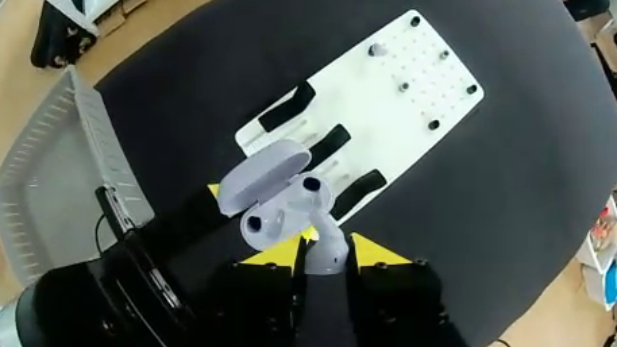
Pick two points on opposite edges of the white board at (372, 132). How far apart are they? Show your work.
Physical span ≈ 15.6 cm
Edges: (324, 69), (403, 172)
Span in the image = sqrt((403 - 324)^2 + (172 - 69)^2) = 130 px
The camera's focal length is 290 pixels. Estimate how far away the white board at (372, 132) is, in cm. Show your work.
Depth = focal length * physical span / span in the image = 290 * 15.6 / 130 = 34.8 cm
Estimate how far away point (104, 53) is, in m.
1.057
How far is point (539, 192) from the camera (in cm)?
35.0
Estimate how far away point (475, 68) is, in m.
0.369
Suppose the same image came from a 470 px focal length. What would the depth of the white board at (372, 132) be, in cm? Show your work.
Depth = focal length * physical span / span in the image = 470 * 15.6 / 130 = 56.4 cm
